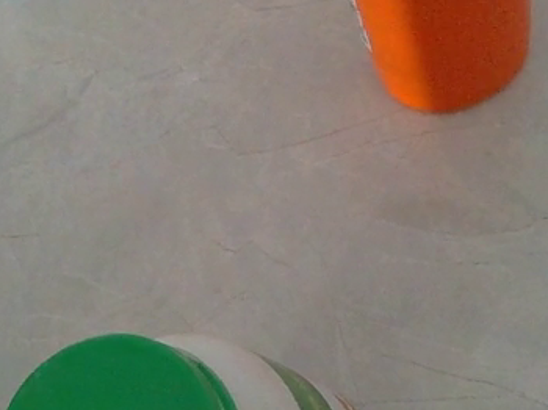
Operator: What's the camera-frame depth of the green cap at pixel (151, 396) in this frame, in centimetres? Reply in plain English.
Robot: The depth of the green cap at pixel (151, 396) is 9 centimeters.
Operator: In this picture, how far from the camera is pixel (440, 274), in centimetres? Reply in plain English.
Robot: Seen from the camera, pixel (440, 274) lies at a depth of 20 centimeters.
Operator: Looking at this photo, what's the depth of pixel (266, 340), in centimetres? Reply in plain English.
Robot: The estimated depth of pixel (266, 340) from the camera is 21 centimeters.
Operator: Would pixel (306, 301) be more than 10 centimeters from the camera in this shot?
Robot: Yes.
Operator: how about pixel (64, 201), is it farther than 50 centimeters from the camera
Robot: No.
